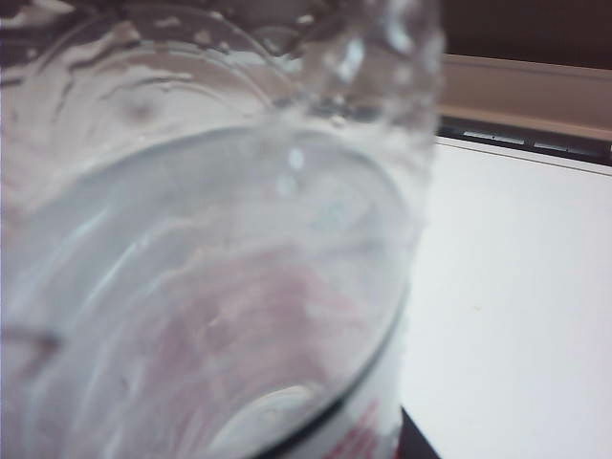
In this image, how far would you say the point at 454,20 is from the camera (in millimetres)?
476

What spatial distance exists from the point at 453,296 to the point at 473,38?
13.21 inches

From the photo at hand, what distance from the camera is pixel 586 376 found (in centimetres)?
21.8

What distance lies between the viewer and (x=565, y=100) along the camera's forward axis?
0.454 m

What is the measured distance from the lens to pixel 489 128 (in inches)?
18.29

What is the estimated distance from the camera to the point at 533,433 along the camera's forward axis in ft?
0.644

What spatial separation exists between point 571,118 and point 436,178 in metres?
0.193

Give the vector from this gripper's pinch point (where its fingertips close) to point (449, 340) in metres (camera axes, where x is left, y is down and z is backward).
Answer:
(-0.085, 0.025, -0.145)

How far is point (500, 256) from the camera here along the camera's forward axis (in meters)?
0.295

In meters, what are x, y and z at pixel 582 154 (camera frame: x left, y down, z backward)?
(-0.252, -0.068, -0.405)

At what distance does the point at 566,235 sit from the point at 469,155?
0.133m

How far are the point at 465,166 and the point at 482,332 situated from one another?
197mm

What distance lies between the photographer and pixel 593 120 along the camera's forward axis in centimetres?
44.9

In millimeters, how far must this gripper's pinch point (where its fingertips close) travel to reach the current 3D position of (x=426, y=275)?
206

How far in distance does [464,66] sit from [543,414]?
1.289 feet

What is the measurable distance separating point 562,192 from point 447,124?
16.1 cm

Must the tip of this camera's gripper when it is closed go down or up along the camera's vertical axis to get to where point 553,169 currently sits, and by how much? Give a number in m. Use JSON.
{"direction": "up", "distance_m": 0.089}

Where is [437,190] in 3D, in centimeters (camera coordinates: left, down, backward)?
(-10.6, -3.2, -36.7)

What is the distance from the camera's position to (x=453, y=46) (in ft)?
1.603

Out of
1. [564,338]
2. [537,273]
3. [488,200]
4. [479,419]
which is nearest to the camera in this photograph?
[479,419]

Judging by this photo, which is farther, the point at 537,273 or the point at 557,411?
the point at 537,273

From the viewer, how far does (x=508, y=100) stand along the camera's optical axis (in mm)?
481

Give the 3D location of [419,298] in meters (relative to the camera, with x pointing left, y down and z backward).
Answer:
(-0.066, 0.044, -0.268)

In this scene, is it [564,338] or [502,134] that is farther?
[502,134]

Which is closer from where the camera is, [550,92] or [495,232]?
[495,232]

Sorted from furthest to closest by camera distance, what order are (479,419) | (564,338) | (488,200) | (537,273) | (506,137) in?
(506,137)
(488,200)
(537,273)
(564,338)
(479,419)
